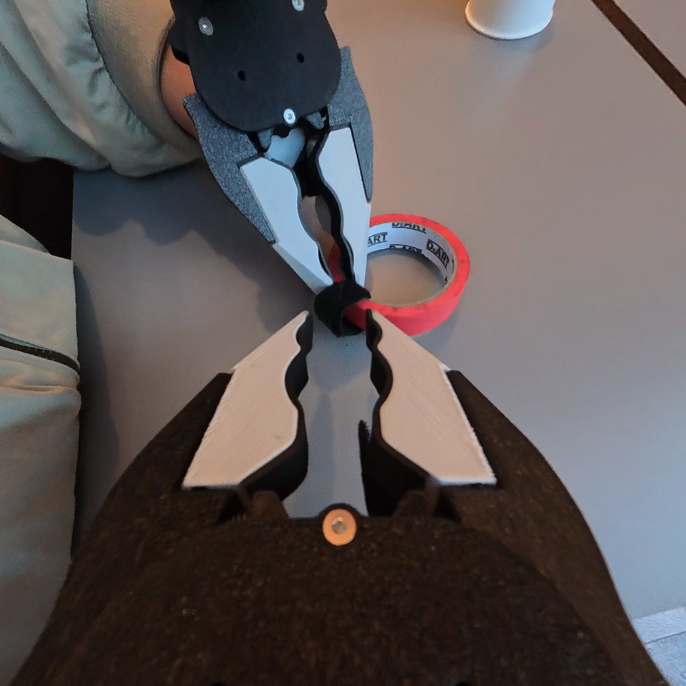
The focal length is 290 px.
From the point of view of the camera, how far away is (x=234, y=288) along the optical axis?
24.2cm

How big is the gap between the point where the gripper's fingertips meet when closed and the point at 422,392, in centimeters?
7.7

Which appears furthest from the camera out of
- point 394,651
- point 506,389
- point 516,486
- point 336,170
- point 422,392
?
point 506,389

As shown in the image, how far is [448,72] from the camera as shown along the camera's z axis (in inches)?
11.81

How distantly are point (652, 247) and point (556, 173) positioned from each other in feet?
0.32

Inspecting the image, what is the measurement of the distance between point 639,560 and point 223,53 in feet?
1.14

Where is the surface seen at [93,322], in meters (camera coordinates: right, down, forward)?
(-0.208, -0.017, 0.240)

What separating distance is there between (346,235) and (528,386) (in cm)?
16.4

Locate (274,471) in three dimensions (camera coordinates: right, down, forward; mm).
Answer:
(-16, 30, 67)

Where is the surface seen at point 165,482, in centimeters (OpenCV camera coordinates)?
(-3.9, 3.0, 6.3)

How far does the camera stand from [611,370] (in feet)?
0.67

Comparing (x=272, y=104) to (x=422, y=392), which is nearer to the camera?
(x=422, y=392)

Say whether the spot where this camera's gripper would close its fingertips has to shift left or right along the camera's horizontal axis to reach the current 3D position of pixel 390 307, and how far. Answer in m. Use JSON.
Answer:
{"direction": "right", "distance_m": 0.031}

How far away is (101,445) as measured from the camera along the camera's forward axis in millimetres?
209

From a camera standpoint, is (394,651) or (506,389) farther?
(506,389)

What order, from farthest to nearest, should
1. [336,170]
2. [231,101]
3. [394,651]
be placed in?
[336,170]
[231,101]
[394,651]

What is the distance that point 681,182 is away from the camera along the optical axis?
244 mm

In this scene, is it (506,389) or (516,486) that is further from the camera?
(506,389)

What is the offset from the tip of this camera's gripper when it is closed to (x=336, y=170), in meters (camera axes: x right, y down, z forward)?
(-0.003, -0.084, 0.013)

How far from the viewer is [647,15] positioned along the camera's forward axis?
0.31 metres

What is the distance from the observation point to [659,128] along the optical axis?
0.26 meters

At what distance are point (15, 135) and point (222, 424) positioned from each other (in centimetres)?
31.8

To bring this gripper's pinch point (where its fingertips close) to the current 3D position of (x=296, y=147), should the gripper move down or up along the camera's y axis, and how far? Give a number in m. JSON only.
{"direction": "up", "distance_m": 0.104}

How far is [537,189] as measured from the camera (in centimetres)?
25.2

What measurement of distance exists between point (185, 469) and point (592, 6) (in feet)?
1.84

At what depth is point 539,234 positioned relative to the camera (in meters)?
0.24

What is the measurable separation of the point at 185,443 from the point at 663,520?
0.886ft
